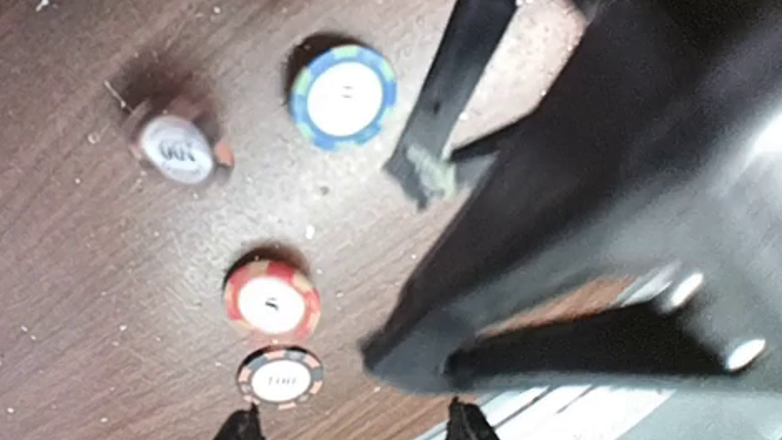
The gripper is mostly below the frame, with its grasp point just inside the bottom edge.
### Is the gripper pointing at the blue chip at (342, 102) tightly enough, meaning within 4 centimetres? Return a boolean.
True

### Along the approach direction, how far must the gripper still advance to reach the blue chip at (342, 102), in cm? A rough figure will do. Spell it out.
Thirteen centimetres.

